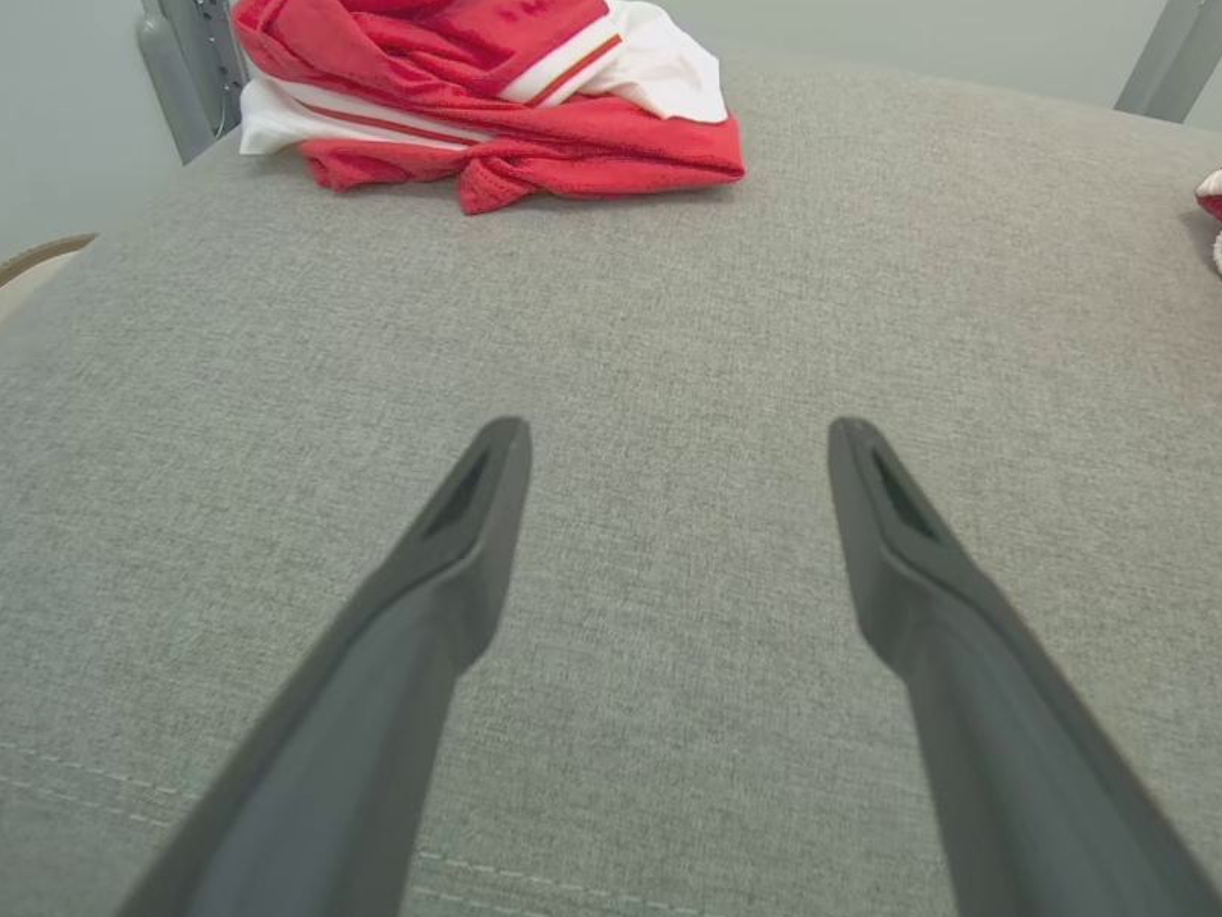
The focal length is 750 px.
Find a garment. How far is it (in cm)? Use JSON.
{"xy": [448, 64], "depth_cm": 29.7}
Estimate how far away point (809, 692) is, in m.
0.188
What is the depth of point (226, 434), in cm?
22.2
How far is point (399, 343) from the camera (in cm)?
24.8
